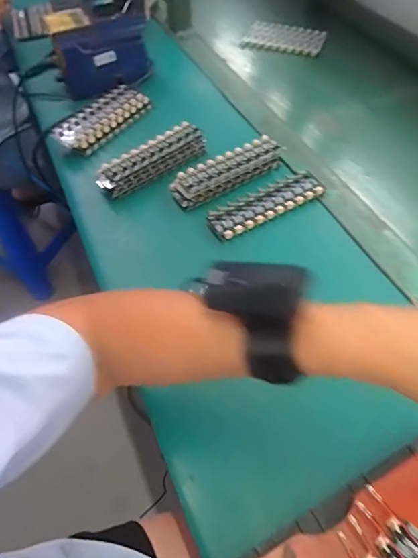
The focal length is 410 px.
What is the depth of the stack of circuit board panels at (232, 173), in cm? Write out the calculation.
Edge pixels: (172, 196), (282, 148)
Actual span ≈ 16.9 cm
Apparent span = √((282 - 172)² + (196 - 148)²) = 120 px
Distance from the camera = focal length · actual span / apparent span = 410 · 16.9 / 120 = 57.7 cm
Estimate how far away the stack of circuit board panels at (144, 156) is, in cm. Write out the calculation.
Edge pixels: (98, 186), (202, 132)
Actual span ≈ 17.2 cm
Apparent span = √((202 - 98)² + (186 - 132)²) = 117 px
Distance from the camera = focal length · actual span / apparent span = 410 · 17.2 / 117 = 60.3 cm
